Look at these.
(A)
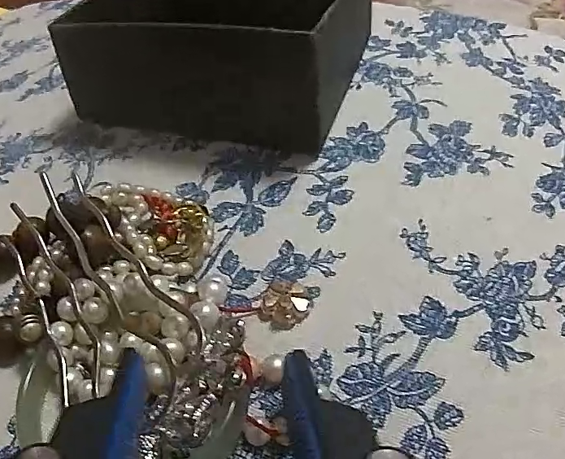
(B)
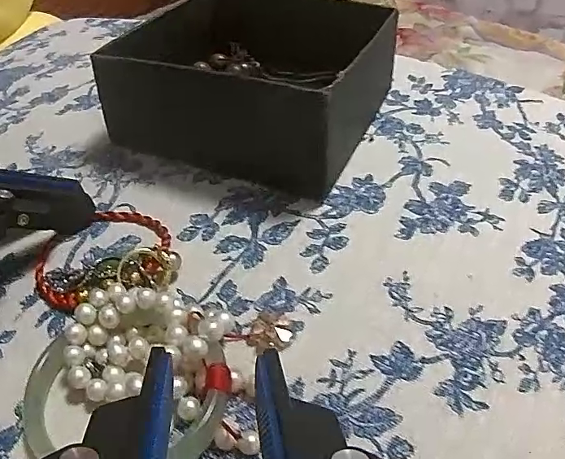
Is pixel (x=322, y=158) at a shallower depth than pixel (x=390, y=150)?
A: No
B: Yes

B: Yes

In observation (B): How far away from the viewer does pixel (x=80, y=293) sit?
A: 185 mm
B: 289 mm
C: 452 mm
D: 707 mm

A: 185 mm

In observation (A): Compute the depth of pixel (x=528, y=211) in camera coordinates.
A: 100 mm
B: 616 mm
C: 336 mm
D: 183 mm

D: 183 mm

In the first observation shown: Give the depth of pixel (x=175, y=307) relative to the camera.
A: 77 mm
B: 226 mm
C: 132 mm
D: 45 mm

C: 132 mm

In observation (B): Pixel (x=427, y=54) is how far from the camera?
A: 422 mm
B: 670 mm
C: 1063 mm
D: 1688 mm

C: 1063 mm

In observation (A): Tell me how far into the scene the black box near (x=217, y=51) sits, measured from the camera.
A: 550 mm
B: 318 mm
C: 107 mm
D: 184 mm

D: 184 mm

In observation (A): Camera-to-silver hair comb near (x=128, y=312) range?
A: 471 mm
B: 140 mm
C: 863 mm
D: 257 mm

B: 140 mm

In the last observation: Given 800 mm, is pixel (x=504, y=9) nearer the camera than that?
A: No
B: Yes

A: No

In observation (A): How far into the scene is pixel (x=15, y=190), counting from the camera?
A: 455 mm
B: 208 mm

B: 208 mm

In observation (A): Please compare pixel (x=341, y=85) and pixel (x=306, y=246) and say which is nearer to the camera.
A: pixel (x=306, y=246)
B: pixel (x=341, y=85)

A: pixel (x=306, y=246)

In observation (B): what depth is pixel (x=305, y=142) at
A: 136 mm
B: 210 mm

B: 210 mm

